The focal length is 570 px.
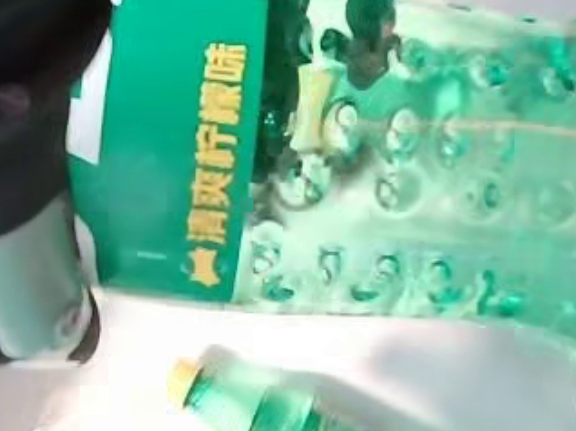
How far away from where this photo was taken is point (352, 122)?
112 mm

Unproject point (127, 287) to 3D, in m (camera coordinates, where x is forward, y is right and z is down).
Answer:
(0.112, -0.032, 0.015)

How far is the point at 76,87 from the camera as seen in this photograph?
0.312 ft

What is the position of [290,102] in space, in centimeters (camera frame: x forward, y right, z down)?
(10.8, 0.0, -2.1)

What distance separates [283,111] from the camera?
0.107 meters

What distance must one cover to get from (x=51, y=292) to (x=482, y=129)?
86 millimetres

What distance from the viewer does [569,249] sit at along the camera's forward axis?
130mm

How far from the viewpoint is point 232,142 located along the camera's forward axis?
106 millimetres

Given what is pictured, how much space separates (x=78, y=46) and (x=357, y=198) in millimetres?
67

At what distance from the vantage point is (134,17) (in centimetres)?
9.7

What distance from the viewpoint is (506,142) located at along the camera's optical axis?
121 millimetres

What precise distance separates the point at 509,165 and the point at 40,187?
0.090 m

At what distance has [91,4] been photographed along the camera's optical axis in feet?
0.208

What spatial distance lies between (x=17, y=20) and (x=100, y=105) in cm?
4.4

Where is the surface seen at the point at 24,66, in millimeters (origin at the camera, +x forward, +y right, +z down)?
(57, -28, -16)

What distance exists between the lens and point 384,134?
0.114 metres
